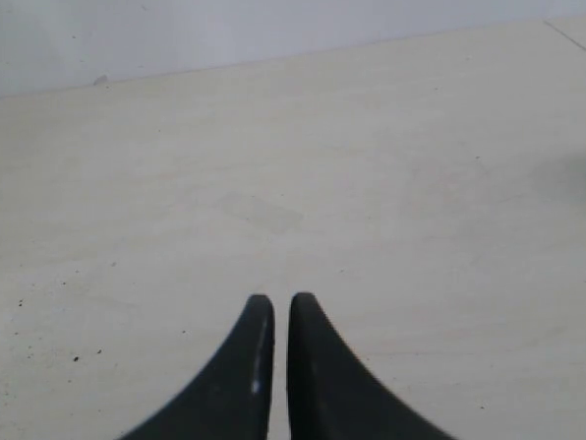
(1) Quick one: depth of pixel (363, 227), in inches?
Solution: Relative to the camera, pixel (363, 227) sits at a depth of 15.1 inches.
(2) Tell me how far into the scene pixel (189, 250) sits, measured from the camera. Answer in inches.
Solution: In this image, the depth of pixel (189, 250) is roughly 15.3 inches.
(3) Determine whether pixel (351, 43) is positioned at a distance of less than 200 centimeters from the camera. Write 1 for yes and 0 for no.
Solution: 1
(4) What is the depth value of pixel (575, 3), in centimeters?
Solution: The camera is separated from pixel (575, 3) by 64.7 centimeters.
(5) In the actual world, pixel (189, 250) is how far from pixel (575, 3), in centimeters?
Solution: The actual distance between pixel (189, 250) and pixel (575, 3) is close to 61.5 centimeters.
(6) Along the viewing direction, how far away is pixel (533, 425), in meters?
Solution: The distance from the camera to pixel (533, 425) is 0.258 meters.
